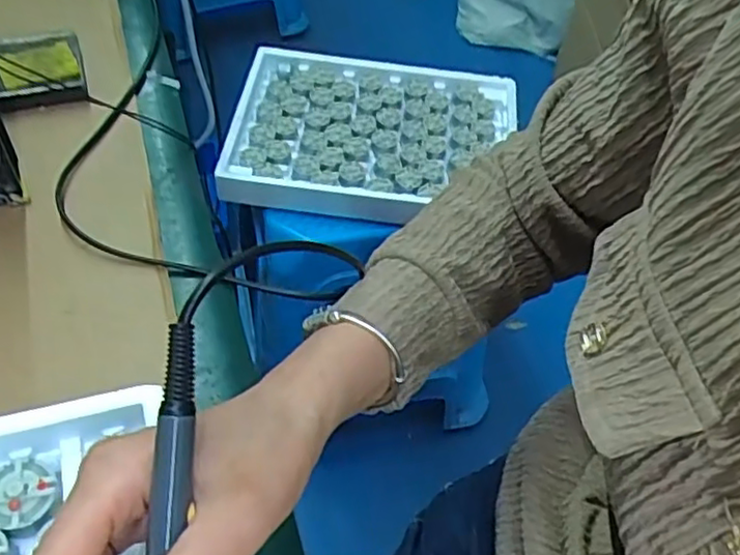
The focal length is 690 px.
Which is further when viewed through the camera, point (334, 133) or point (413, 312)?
point (334, 133)

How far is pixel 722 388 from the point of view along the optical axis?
21.4 centimetres

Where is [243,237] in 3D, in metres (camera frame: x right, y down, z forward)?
(-0.155, -0.049, 0.841)

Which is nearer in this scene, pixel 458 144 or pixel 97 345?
pixel 97 345

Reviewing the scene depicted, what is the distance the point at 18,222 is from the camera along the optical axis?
0.44 m

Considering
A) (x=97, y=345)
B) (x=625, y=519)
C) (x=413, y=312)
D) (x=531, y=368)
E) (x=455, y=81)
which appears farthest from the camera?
(x=531, y=368)

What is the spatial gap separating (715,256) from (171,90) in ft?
1.41

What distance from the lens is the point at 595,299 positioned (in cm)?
28.1

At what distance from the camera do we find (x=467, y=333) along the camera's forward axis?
1.209 feet

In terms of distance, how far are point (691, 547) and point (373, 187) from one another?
60.1 cm

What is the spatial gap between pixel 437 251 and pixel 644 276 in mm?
132

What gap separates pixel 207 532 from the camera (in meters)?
0.22

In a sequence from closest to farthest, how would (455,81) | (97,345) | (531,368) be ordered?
(97,345) → (455,81) → (531,368)

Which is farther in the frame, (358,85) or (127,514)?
(358,85)

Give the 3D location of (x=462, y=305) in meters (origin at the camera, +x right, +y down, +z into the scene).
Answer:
(0.048, 0.015, 0.356)

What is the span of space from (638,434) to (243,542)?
0.449ft

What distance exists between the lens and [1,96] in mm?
489

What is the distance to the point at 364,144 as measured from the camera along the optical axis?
2.754ft

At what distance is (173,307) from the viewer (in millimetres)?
419

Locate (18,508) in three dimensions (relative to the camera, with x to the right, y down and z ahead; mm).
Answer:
(-153, 101, 301)

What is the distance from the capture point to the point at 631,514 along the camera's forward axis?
256 millimetres

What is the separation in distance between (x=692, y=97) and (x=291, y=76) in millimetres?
722

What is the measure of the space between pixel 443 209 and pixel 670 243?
16.0 centimetres
